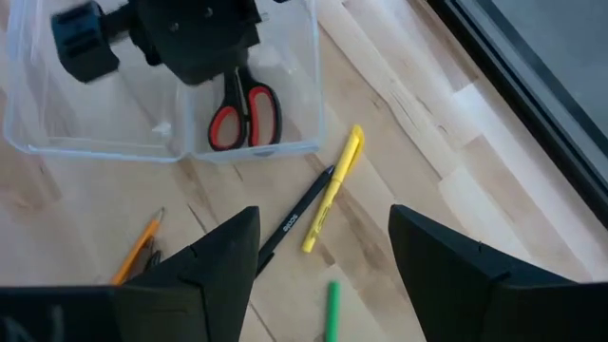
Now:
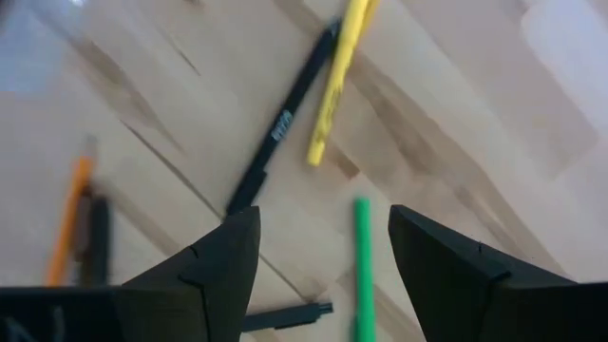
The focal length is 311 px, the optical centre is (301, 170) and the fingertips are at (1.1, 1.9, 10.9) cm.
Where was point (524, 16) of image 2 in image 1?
[440, 182]
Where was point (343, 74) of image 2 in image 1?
[332, 198]
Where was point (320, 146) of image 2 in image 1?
[312, 240]
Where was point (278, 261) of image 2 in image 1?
[270, 322]
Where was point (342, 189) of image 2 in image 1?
[322, 273]
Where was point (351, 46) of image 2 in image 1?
[339, 182]
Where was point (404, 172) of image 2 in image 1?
[364, 267]
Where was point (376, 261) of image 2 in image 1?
[340, 332]
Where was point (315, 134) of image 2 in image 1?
[310, 232]
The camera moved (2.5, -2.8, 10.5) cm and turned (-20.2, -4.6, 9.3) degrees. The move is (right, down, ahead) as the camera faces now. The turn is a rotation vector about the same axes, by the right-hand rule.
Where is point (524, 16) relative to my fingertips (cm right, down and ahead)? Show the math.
Same point in image 1: (440, 182)
Lens distortion: small
With the camera's turn undone = (440, 182) rotated by (20.2, 4.6, -9.3) degrees = (472, 39)
Shift in x = 472 - 524 = -52 px
Pixels from centre = 472 - 301 = 171 px
Depth = (focal length * move right - pixels from centre * move ahead) / shift = (311 * 2.5 - 171 * 10.5) / (-52) = (777.5 - 1795.5) / (-52) = -1018 / (-52) = 19.6 cm
Right of the camera: about 14.3 cm
Down from the camera: about -9.9 cm
Offset = (right, down, depth) - fingertips = (14.3, -9.9, 19.6) - (1.1, 1.9, 10.9) = (13.2, -11.8, 8.7) cm
Between the fingers? no
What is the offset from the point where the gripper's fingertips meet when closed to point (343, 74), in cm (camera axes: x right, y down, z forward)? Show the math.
Same point in image 1: (332, 198)
Lens distortion: small, but there's too little parallax to triangulate reliably
Depth: about 18.6 cm
Right of the camera = (x - centre x) * depth / focal length = (343 - 301) * 18.6 / 311 = 2.5 cm
Down from the camera = (y - centre y) * depth / focal length = (74 - 170) * 18.6 / 311 = -5.7 cm
Offset = (right, down, depth) - fingertips = (2.5, -5.7, 18.6) - (1.1, 1.9, 10.9) = (1.4, -7.6, 7.7) cm
Between the fingers? no
